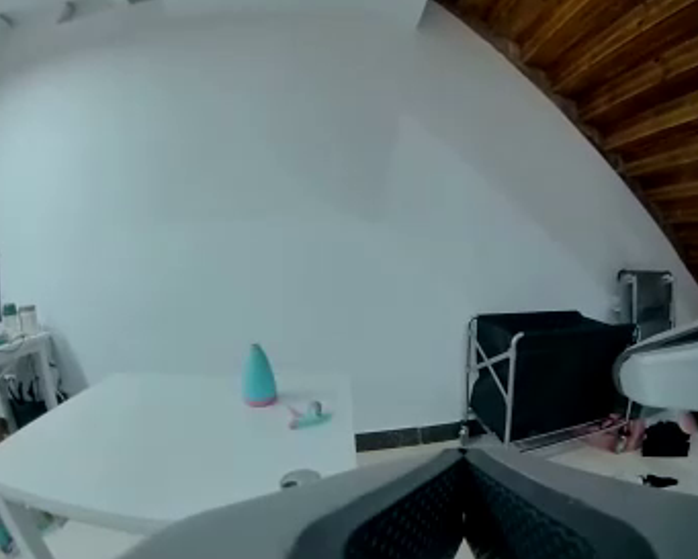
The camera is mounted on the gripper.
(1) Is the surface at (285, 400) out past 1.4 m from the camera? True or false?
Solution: false
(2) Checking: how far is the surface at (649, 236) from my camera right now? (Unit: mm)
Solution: 1595 mm, roughly.
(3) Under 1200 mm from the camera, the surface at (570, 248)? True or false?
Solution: false
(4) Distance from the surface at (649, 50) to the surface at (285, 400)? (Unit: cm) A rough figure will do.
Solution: 212 cm or so.
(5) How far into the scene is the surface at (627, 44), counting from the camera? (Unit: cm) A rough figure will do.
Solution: Depth: 88 cm.
